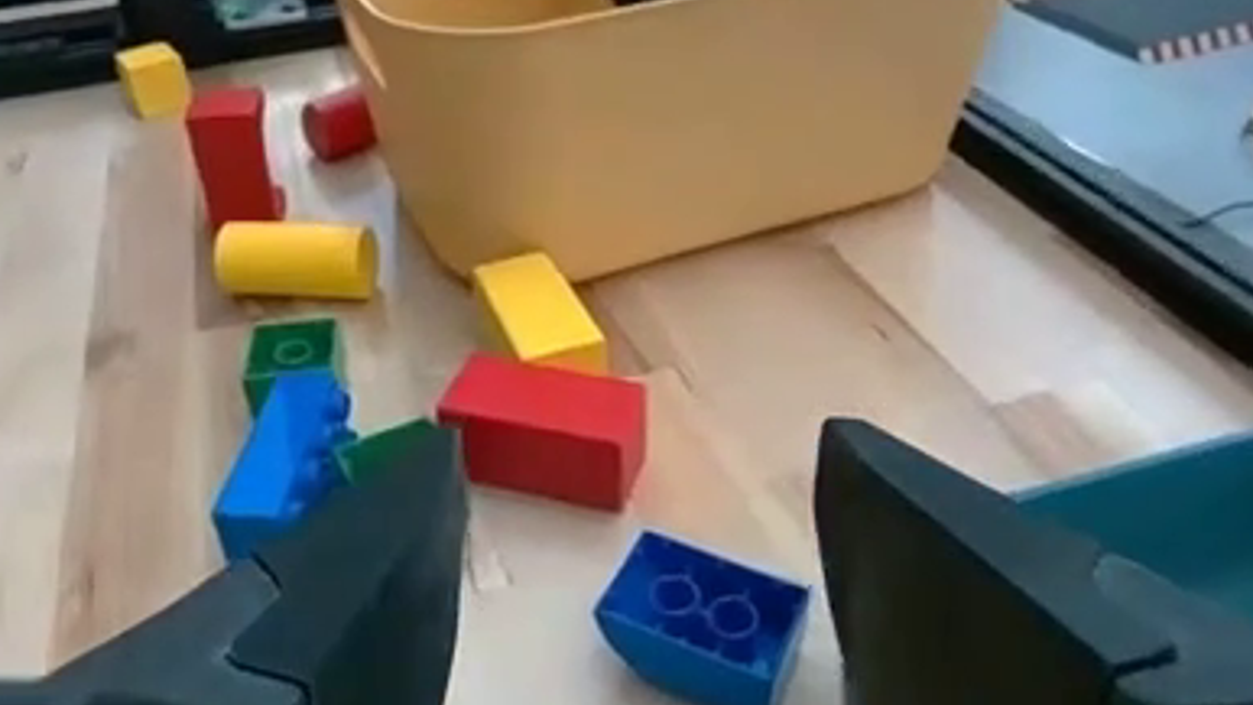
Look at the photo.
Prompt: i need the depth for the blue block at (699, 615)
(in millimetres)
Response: Roughly 271 millimetres.

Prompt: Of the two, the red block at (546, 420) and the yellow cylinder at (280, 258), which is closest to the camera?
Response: The red block.

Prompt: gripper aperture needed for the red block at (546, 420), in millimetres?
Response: Probably around 40 millimetres.

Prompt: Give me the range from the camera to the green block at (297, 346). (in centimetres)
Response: Approximately 37.1 centimetres.

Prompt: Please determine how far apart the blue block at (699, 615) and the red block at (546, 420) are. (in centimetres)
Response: Approximately 7.6 centimetres.

